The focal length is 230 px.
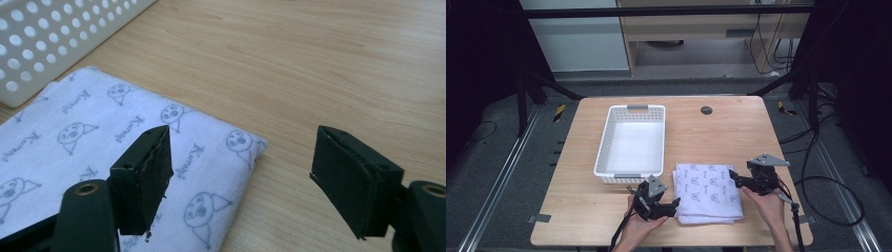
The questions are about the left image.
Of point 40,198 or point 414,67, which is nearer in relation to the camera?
point 40,198

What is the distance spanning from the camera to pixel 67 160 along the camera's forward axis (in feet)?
0.520

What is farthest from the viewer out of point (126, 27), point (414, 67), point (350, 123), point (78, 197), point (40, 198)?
point (126, 27)

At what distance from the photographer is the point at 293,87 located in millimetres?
221

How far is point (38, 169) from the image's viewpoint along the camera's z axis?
0.509ft

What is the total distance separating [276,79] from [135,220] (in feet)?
0.640

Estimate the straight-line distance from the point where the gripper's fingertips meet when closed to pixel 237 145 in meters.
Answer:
0.041

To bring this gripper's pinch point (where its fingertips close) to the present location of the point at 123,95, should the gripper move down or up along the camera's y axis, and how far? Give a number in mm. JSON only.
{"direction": "up", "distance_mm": 33}

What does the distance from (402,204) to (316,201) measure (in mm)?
99

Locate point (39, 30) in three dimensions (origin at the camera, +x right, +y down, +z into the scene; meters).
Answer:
(-0.175, -0.092, 0.217)

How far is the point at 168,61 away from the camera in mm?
257

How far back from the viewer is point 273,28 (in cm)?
28.2

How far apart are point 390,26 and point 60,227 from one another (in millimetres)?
351

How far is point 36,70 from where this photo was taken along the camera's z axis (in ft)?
0.751

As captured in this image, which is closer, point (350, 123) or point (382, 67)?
point (350, 123)

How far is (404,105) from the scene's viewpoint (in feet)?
0.659

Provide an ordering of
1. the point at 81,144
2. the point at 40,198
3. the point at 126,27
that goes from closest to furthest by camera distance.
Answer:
the point at 40,198 < the point at 81,144 < the point at 126,27

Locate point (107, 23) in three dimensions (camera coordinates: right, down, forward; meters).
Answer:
(-0.141, -0.126, 0.279)

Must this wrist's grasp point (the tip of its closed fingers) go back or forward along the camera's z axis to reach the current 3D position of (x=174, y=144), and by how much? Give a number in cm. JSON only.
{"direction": "forward", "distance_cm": 5.1}

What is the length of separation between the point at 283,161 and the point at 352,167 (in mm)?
103

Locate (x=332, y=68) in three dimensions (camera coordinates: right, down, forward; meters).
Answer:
(0.112, -0.059, 0.234)

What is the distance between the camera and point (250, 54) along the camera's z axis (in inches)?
10.02

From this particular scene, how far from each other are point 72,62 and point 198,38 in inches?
5.80

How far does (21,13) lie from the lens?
0.198 meters

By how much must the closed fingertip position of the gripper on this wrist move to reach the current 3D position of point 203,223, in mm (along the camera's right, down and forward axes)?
(-19, 48, 14)

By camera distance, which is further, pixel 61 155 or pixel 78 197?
pixel 61 155

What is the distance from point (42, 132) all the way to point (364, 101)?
10.60 inches
